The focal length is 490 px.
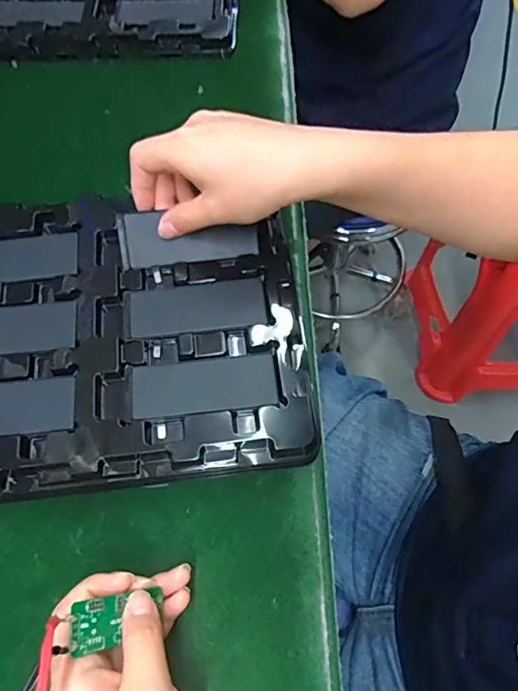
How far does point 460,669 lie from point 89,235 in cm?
38.1

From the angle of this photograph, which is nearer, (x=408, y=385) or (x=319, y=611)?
(x=319, y=611)

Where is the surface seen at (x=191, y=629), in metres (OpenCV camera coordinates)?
(-0.039, 0.164, 0.264)

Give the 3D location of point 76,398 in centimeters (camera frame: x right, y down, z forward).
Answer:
(-11.5, 3.5, 31.0)

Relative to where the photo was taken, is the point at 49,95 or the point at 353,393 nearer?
the point at 49,95

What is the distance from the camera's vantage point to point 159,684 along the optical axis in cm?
19.9

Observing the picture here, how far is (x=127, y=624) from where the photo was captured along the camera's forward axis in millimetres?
222

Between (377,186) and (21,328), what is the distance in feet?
0.810

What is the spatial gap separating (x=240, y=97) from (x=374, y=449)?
370mm

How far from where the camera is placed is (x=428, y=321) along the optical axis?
1.139 meters

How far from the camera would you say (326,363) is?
0.616m

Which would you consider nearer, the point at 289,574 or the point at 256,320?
the point at 289,574

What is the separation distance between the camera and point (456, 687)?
10.75 inches

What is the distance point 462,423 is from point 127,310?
37.49 inches

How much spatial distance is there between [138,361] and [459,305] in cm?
84.8

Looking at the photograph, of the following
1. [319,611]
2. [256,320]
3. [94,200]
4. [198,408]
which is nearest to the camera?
[319,611]

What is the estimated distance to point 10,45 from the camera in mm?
521

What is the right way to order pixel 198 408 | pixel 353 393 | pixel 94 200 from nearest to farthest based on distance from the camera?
1. pixel 198 408
2. pixel 94 200
3. pixel 353 393

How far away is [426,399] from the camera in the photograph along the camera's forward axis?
1126 millimetres

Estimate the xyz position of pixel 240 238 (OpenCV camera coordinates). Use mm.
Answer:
(-13, -72, 365)

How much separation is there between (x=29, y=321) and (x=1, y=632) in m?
0.197

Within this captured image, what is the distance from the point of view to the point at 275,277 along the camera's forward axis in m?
0.363

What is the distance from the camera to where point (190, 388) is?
1.032 feet
